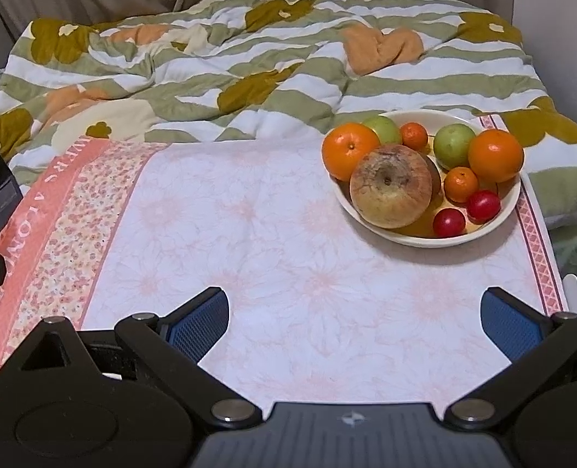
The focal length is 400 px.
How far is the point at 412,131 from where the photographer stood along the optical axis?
17.25 inches

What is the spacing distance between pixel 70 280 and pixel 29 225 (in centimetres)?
13.5

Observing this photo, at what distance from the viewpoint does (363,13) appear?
1124mm

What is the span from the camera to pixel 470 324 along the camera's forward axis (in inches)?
12.86

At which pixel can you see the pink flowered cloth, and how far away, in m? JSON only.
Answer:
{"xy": [247, 231], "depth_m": 0.431}

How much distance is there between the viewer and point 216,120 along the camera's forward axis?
2.887 ft

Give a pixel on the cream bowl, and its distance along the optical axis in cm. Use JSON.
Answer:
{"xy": [456, 237], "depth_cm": 36.1}

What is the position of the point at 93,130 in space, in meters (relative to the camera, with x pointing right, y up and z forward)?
(-0.475, 0.234, 0.881)

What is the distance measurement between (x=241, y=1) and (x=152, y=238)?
111.7cm

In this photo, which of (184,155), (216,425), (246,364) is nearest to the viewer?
(216,425)

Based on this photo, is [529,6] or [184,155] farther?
[529,6]

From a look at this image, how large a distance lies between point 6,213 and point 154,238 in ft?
2.17

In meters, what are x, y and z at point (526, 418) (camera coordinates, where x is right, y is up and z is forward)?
(0.035, -0.029, 0.050)

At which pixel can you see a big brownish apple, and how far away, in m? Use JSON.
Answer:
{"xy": [392, 186], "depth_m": 0.330}

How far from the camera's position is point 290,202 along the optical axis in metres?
0.45

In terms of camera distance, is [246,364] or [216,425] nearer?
[216,425]

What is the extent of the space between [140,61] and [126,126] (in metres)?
0.29

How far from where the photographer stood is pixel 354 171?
1.153 ft

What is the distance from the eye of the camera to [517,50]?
87.0cm

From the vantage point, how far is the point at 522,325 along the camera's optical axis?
9.6 cm
